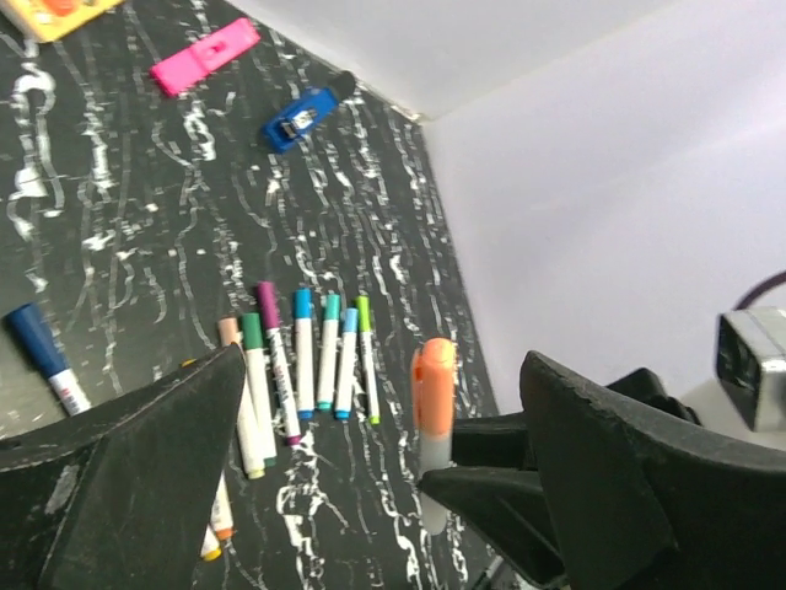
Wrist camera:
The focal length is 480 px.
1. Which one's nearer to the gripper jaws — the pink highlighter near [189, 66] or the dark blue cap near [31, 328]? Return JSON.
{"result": "dark blue cap"}
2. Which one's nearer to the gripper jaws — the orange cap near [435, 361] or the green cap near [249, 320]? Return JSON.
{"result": "orange cap"}
